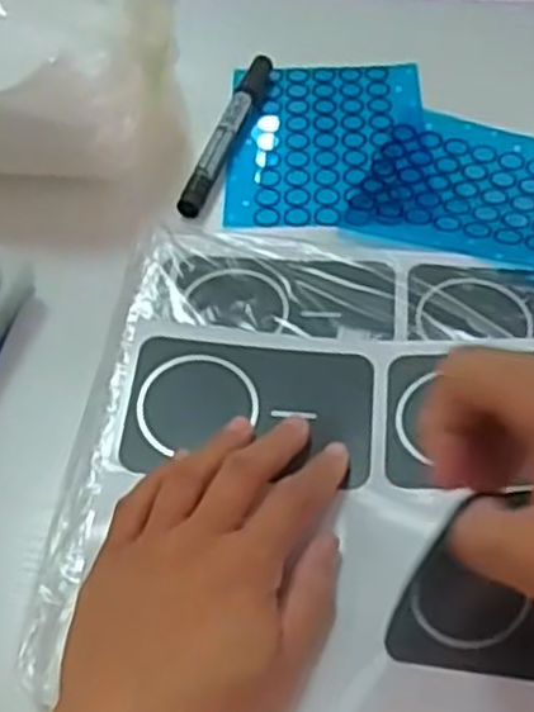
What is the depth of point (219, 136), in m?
0.52
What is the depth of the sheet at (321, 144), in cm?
53.1
